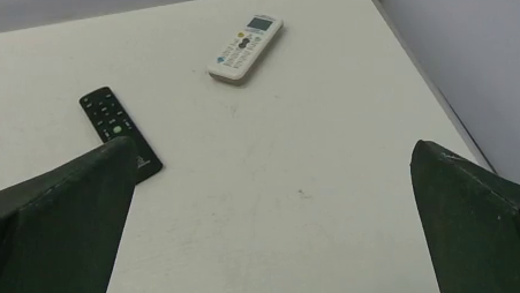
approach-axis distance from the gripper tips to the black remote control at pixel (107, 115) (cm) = 23
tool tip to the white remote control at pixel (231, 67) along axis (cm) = 30
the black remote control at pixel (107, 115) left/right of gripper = left
